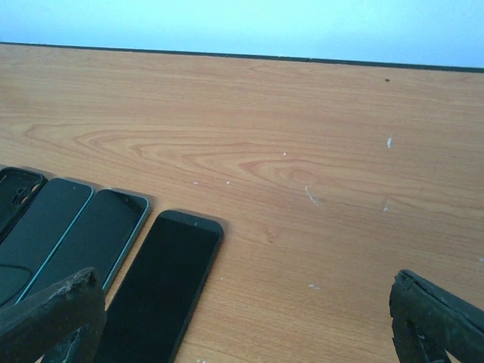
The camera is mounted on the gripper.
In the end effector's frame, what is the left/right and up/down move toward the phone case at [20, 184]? Left: 27.3 centimetres / down: 9.7 centimetres
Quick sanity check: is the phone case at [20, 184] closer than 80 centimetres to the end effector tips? Yep
